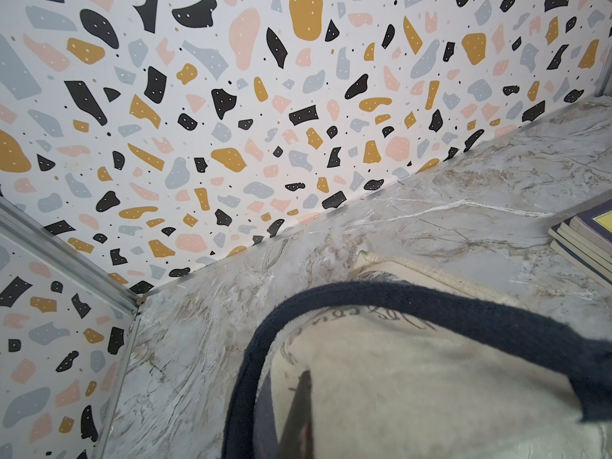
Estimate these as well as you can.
Is it more than 0.3 m from the camera to the spot at (93, 277)?
Yes.
What's the distance to the spot at (339, 243) from the camera position in m? Just the number.
0.509
Give me the range from the camera to the spot at (201, 28). (in m) Just the number.
0.390
Distance of the spot at (132, 340) from the lens in m? Just the number.
0.533
What's the distance to the spot at (199, 283) from the camera position in m? Just the number.
0.573
